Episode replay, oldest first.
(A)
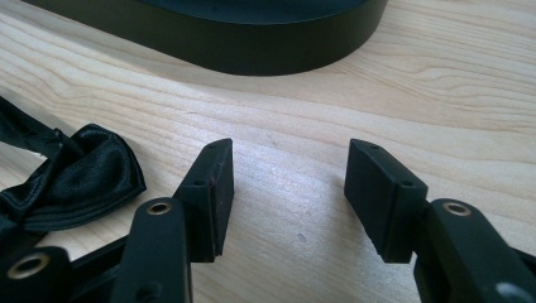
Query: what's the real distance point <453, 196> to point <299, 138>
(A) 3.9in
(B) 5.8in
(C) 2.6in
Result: (C) 2.6in
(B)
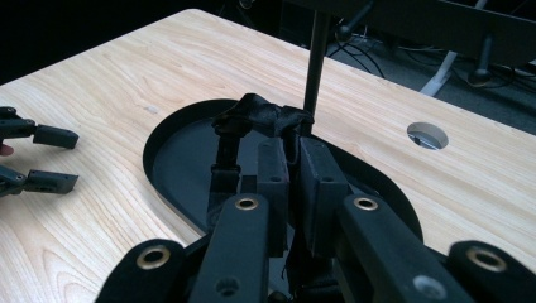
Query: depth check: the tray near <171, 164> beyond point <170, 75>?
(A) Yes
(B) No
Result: (B) No
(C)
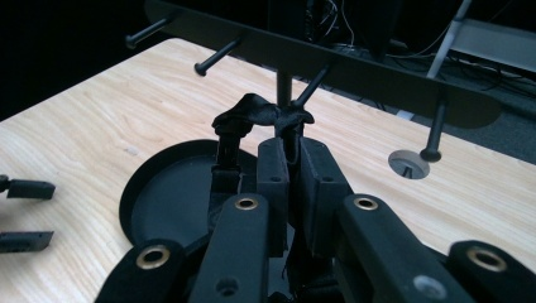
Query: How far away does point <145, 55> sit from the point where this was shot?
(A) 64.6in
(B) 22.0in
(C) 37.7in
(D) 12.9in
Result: (B) 22.0in
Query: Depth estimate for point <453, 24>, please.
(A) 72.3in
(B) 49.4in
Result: (B) 49.4in
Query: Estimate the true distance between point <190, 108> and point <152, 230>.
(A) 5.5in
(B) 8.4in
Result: (B) 8.4in
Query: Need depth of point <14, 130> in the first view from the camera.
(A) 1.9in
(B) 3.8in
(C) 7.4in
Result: (B) 3.8in
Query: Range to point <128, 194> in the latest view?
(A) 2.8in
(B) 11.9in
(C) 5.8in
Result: (B) 11.9in
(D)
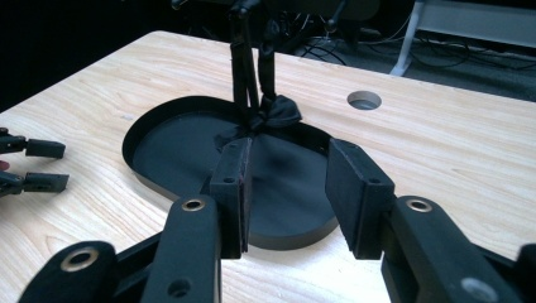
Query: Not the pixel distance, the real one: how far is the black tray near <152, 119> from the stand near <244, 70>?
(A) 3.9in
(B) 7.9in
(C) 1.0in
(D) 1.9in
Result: (B) 7.9in
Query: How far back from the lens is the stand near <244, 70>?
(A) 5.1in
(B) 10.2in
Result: (B) 10.2in
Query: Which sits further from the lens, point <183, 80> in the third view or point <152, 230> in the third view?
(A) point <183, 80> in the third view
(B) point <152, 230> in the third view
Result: (A) point <183, 80> in the third view
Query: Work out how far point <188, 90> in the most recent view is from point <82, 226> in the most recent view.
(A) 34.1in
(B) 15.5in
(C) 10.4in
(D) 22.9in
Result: (C) 10.4in
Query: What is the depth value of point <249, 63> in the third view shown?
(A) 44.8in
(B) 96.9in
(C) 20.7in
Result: (C) 20.7in
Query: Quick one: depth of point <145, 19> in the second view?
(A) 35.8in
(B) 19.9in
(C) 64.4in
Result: (A) 35.8in
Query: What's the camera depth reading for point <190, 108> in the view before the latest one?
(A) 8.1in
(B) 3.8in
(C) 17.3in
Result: (C) 17.3in
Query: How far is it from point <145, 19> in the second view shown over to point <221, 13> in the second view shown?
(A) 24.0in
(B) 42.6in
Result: (A) 24.0in
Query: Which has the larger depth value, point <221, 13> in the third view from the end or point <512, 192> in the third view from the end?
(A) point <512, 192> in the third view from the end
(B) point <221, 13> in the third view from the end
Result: (B) point <221, 13> in the third view from the end
